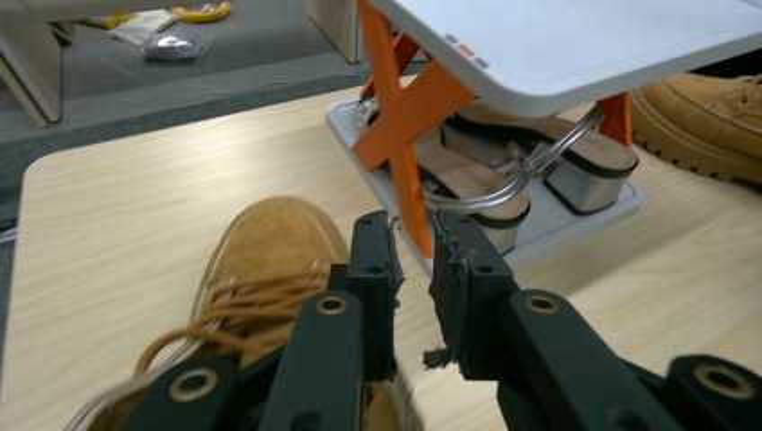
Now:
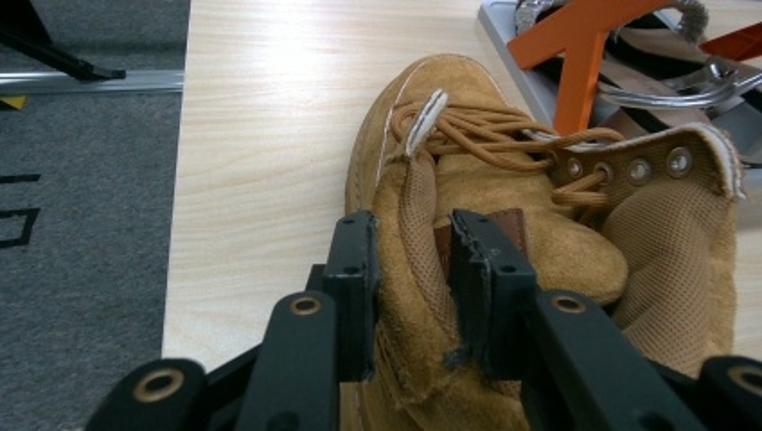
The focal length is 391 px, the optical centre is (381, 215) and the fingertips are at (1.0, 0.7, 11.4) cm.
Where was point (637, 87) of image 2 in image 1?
[460, 178]
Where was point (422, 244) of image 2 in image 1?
out of view
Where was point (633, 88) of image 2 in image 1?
[457, 182]
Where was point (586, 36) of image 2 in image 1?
[398, 149]
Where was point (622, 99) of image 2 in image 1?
[441, 207]
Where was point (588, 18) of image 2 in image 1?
[395, 133]
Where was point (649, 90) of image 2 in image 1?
[472, 180]
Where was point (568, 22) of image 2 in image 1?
[383, 135]
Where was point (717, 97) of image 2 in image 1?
[515, 189]
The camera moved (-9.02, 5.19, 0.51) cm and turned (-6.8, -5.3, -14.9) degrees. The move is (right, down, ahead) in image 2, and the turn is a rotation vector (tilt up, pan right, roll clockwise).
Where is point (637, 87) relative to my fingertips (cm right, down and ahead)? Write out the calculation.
Same point in image 1: (460, 178)
Lens distortion: small
With the camera's turn undone = (460, 178) rotated by (6.8, 5.3, 14.9) degrees = (513, 157)
Parallax in x = 513 - 637 = -124 px
Pixels from centre = 513 - 381 = 132 px
Depth = (focal length * move right - pixels from centre * move ahead) / parallax = (391 * (-9.02) - 132 * 0.51) / (-124) = (-3526.82 - 67.32) / (-124) = -3594.14 / (-124) = 29.0 cm
Right of the camera ≈ 19.2 cm
Down from the camera ≈ -9.7 cm
From the fingertips = (right, down, depth) - fingertips = (19.2, -9.7, 29.0) - (1.0, 0.7, 11.4) = (18.2, -10.4, 17.6) cm
Would the fingertips close on that exact spot? no
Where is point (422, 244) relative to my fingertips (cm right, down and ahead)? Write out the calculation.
Same point in image 1: out of view, so can't triangulate
Estimated depth ≈ 11.6 cm
Right of the camera = (x - centre x) * depth / focal length = (422 - 381) * 11.6 / 391 = 1.2 cm
Down from the camera = (y - centre y) * depth / focal length = (244 - 215) * 11.6 / 391 = 0.9 cm
From the fingertips = (right, down, depth) - fingertips = (1.2, 0.9, 11.6) - (1.0, 0.7, 11.4) = (0.2, 0.2, 0.2) cm
Would the fingertips close on that exact spot? yes
